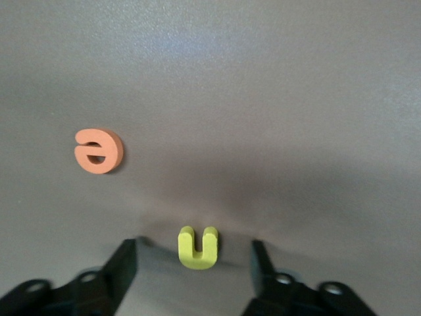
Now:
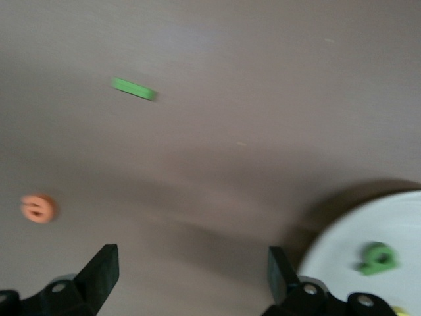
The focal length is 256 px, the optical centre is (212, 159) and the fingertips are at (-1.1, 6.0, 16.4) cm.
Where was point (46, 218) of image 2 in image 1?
[107, 166]
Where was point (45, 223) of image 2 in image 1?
[104, 173]
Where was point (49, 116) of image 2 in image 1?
out of view
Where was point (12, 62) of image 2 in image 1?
out of view
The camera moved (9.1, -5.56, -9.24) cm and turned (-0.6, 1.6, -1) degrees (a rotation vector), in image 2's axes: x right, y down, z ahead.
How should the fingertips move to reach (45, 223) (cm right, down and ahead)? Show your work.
In image 1: (104, 173)
Lens distortion: small
Corrected for the turn = (104, 173) rotated by (0.6, -1.6, 1) degrees = (95, 168)
Parallax in y = 168 − 223 = -55 px
Pixels from centre = 168 − 159 = 9 px
Depth = (focal length × move down − pixels from centre × move ahead) ÷ parallax = (256 × (-5.56) − 9 × (-9.24)) ÷ (-55) = (-1423.36 − (-83.16)) ÷ (-55) = -1340.2 ÷ (-55) = 24.4 cm
Right of the camera ≈ -16.1 cm
Down from the camera ≈ 6.2 cm
From the fingertips = (right, down, depth) − fingertips = (-16.1, 6.2, 24.4) − (-1.1, 6.0, 16.4) = (-15.0, 0.2, 8.0) cm
Between the fingers? no
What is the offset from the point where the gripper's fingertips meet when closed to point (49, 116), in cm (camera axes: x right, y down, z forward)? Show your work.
In image 1: out of view, so can't triangulate
Estimated depth ≈ 21.9 cm
Right of the camera ≈ -14.2 cm
Down from the camera ≈ -3.7 cm
From the fingertips = (right, down, depth) − fingertips = (-14.2, -3.7, 21.9) − (-1.1, 6.0, 16.4) = (-13.1, -9.7, 5.5) cm
Between the fingers? no
